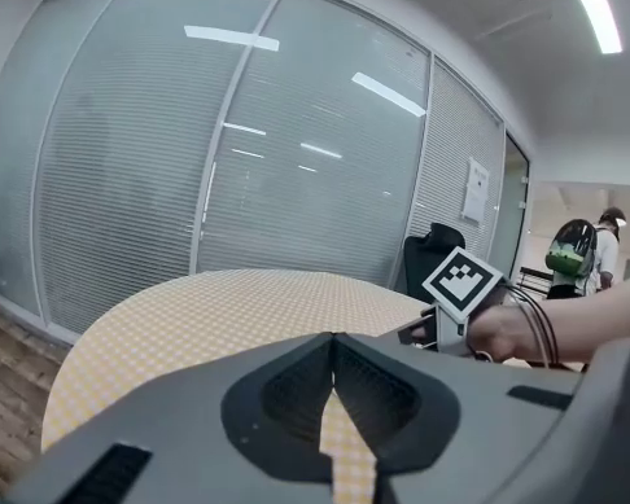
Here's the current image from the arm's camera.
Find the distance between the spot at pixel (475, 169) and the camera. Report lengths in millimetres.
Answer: 1161 mm or so.
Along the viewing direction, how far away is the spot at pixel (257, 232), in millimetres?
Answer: Maybe 863 mm.
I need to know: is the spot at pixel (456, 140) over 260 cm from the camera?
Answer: Nope
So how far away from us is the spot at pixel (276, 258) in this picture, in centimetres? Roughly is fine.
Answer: It's roughly 91 cm from the lens.
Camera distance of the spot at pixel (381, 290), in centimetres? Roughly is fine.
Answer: Roughly 78 cm from the viewpoint.
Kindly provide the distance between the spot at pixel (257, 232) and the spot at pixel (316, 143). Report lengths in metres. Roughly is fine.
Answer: Just about 0.50 m.
